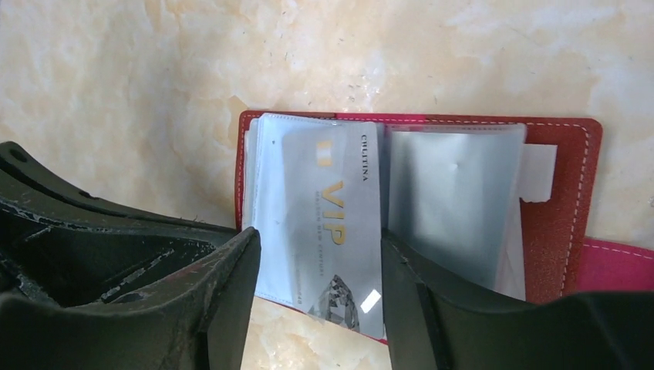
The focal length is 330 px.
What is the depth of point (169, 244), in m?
0.165
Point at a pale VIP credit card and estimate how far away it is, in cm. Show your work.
Location: (330, 153)
Edges: (329, 127), (340, 324)
Size in pixels = √((340 - 329)² + (324 - 127)²) = 197 px
Actual size ≈ 8.9 cm
Depth = focal length × actual size / size in pixels = 330 × 8.9 / 197 = 14.9 cm
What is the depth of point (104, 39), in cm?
24.6
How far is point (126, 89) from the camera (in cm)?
23.8
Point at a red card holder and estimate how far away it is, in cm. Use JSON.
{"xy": [554, 219], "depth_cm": 12.0}
